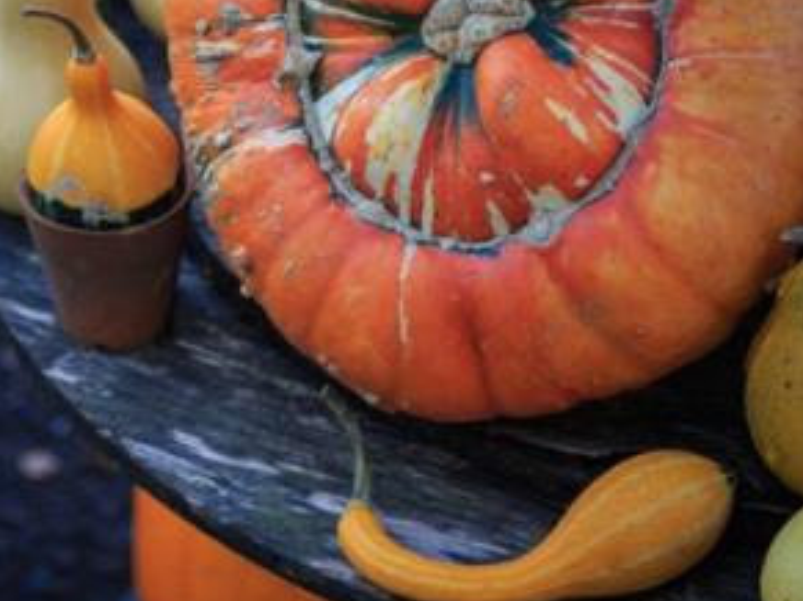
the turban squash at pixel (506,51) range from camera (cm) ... 180.6
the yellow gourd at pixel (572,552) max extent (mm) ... 157
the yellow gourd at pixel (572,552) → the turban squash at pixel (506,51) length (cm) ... 20.8
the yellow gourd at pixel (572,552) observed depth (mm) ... 1768
